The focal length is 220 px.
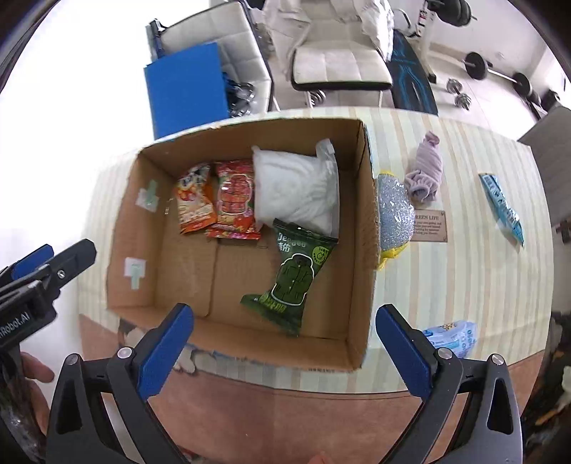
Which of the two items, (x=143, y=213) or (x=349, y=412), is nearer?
(x=349, y=412)

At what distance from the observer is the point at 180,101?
2.017 feet

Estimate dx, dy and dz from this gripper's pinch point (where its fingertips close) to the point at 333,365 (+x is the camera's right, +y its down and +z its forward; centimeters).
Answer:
(4.3, 7.3, 4.1)

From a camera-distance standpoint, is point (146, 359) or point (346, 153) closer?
point (146, 359)

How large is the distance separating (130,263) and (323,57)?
3.394ft

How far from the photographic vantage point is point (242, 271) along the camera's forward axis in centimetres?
30.4

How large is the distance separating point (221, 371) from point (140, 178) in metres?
0.327

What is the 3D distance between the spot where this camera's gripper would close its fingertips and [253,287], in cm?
17.5

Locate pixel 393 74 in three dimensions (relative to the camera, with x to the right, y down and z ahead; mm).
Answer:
(651, -1008, 907)

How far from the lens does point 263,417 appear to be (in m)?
0.261

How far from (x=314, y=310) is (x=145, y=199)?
1.007ft

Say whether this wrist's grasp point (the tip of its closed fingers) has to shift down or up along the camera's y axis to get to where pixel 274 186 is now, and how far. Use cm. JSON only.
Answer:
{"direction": "up", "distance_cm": 9.9}

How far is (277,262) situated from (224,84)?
2.609 ft

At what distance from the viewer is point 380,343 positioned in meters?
0.252

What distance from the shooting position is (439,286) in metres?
0.245

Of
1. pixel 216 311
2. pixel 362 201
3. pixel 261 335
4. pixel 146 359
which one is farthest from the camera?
pixel 216 311

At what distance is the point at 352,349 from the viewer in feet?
0.660

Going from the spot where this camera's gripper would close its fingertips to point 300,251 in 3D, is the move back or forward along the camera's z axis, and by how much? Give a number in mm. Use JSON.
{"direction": "forward", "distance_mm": 119}

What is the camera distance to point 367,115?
1.006 feet

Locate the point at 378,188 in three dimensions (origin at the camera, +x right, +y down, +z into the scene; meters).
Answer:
(0.126, -0.072, 0.270)

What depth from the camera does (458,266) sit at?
0.241 metres

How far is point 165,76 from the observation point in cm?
54.5

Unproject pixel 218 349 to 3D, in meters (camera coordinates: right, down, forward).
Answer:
(-0.065, 0.106, 0.191)

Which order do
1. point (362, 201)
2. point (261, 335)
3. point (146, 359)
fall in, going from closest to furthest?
point (146, 359)
point (362, 201)
point (261, 335)

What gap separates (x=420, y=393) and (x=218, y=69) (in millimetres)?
915

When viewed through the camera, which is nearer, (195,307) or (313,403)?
(313,403)

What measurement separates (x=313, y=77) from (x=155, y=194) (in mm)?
769
